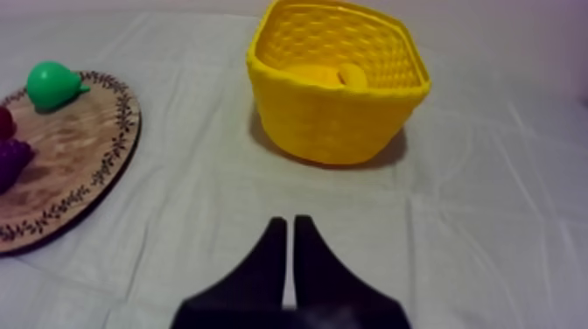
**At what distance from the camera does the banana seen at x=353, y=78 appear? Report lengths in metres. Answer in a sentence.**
The camera is separated from the banana seen at x=353, y=78 by 0.476 meters.

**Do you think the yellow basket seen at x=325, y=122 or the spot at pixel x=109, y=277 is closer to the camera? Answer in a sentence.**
In the comparison between the yellow basket seen at x=325, y=122 and the spot at pixel x=109, y=277, the closer to the camera is the spot at pixel x=109, y=277.

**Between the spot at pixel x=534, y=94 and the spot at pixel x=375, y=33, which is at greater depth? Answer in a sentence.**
Seen from the camera, of the spot at pixel x=534, y=94 and the spot at pixel x=375, y=33 the further one is the spot at pixel x=534, y=94.

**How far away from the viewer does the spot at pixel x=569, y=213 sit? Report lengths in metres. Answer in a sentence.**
From the lens, the spot at pixel x=569, y=213 is about 0.364 meters away.

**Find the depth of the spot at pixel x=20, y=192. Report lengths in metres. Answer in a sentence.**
In this image, the depth of the spot at pixel x=20, y=192 is roughly 0.275 meters.

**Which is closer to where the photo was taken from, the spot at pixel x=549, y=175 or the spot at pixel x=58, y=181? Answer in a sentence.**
Comparing how far the spot at pixel x=549, y=175 and the spot at pixel x=58, y=181 are from the camera, the nearer is the spot at pixel x=58, y=181.

